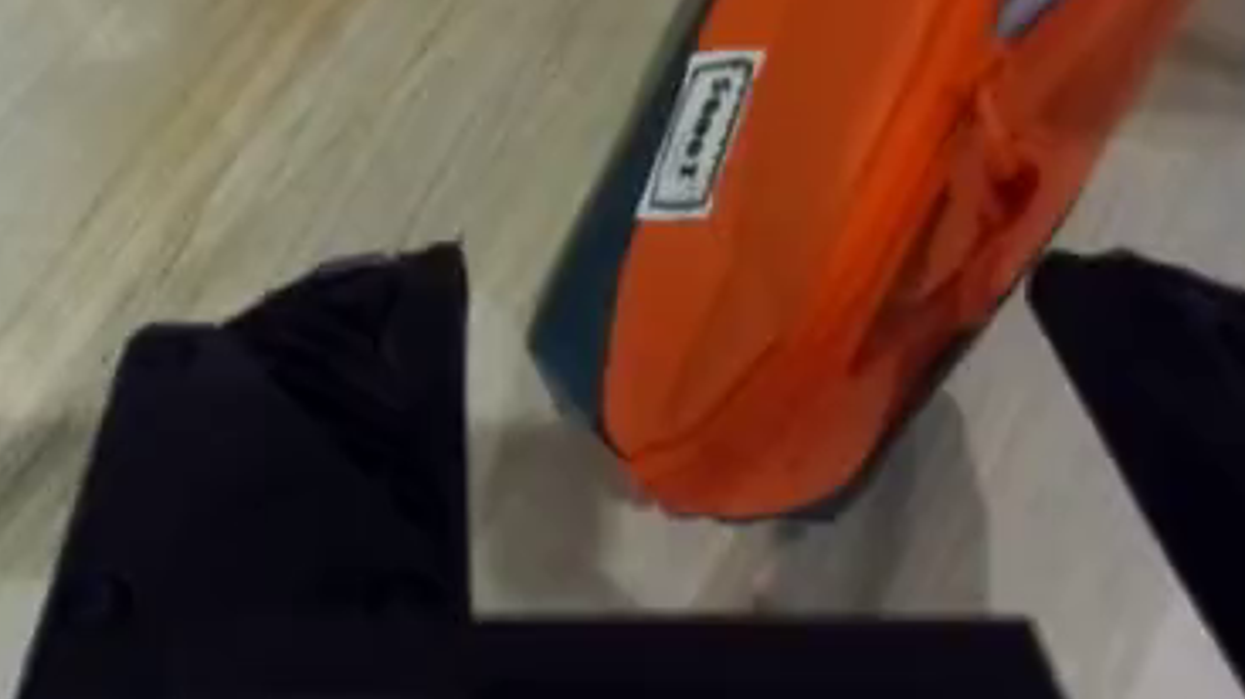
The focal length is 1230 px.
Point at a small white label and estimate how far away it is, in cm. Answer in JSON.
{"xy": [720, 72], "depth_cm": 24.3}
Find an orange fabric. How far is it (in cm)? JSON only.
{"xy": [914, 144], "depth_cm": 19.6}
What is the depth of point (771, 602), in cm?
26.5
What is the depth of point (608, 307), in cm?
25.4
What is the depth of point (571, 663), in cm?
9.3
